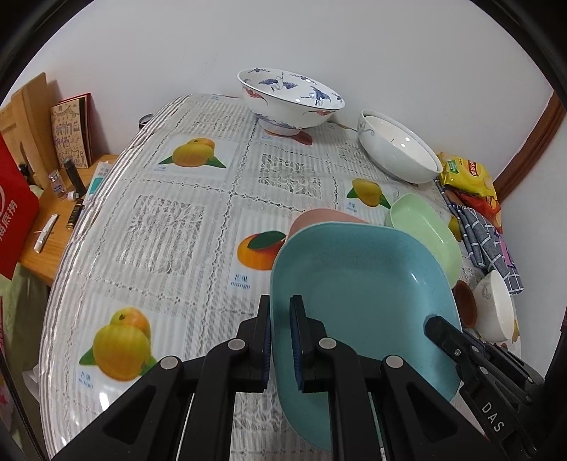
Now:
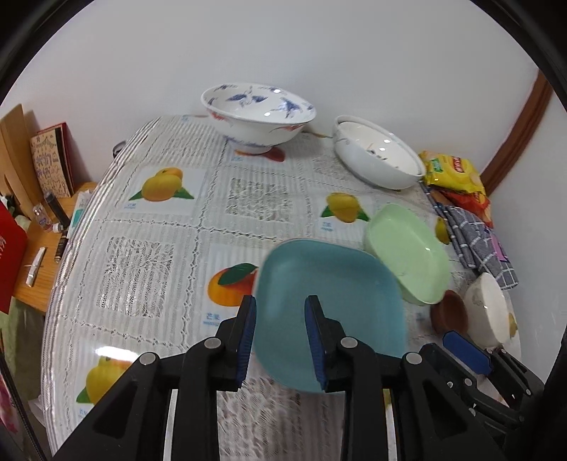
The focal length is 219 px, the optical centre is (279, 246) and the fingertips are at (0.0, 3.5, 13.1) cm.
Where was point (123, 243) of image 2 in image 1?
[151, 201]
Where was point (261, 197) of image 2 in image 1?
[291, 173]
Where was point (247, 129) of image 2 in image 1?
[282, 109]
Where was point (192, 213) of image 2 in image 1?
[225, 179]
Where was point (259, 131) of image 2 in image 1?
[293, 112]
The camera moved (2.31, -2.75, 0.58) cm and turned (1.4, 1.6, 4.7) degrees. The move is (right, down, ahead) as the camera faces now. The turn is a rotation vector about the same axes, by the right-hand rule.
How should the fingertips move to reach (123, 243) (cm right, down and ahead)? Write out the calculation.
Same point in image 1: (151, 201)
Lens distortion: too large to triangulate
Depth by eye ~ 19.3 cm
Right of the camera ~ -17.1 cm
Down from the camera ~ -0.4 cm
Offset = (right, down, depth) - fingertips = (-17.1, -0.4, 19.3) - (0.0, 3.5, 13.1) = (-17.1, -3.9, 6.2) cm
If I closed now, would that point be between the fingertips? no
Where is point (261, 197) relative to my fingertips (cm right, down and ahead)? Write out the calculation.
Same point in image 1: (291, 173)
Lens distortion: too large to triangulate
Depth by eye ~ 27.3 cm
Right of the camera ~ -2.4 cm
Down from the camera ~ -6.3 cm
Offset = (right, down, depth) - fingertips = (-2.4, -6.3, 27.3) - (0.0, 3.5, 13.1) = (-2.4, -9.8, 14.2) cm
If I closed now, would that point be between the fingertips? no
